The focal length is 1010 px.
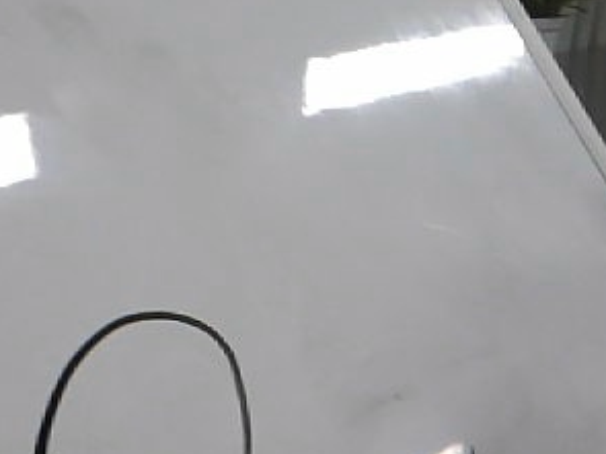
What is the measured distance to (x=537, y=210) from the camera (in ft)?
2.034

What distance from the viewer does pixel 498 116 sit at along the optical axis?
0.645 metres

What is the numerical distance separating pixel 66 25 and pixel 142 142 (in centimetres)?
6.6

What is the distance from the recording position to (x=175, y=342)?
429 millimetres

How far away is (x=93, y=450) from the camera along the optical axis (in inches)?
15.17

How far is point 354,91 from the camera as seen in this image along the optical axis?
22.74 inches

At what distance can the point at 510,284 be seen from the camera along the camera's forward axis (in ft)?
1.880

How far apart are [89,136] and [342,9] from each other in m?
0.210

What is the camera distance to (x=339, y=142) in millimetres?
550

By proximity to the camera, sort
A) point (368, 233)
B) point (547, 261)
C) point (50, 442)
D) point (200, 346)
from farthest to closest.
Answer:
point (547, 261) > point (368, 233) > point (200, 346) > point (50, 442)

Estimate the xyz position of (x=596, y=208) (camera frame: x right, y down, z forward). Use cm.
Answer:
(19.0, -1.2, 65.8)

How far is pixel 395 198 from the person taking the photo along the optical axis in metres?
0.554

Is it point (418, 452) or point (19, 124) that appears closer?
point (19, 124)

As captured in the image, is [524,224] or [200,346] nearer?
[200,346]

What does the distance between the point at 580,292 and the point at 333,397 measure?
0.213 meters

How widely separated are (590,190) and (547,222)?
0.061 m

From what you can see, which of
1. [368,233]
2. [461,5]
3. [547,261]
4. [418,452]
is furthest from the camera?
[461,5]

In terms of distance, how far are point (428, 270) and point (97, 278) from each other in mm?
193

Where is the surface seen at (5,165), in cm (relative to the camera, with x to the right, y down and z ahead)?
(-12.4, -2.5, 42.5)

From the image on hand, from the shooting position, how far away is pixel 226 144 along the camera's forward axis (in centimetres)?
50.2

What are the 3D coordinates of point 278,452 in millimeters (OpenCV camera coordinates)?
(-11, 97, 431)

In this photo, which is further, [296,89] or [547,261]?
[547,261]

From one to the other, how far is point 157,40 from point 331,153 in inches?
4.24
